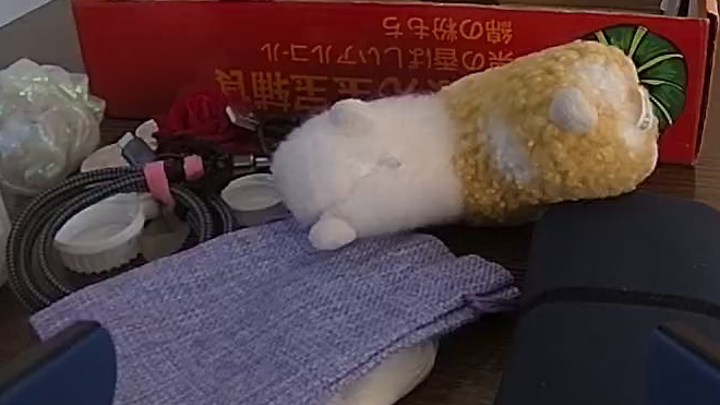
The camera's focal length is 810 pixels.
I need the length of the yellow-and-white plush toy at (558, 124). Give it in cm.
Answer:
13.0 centimetres.
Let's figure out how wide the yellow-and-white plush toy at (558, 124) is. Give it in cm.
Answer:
Best guess: 5.2 centimetres.
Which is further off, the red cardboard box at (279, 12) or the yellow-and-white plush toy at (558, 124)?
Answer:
The red cardboard box is further away.
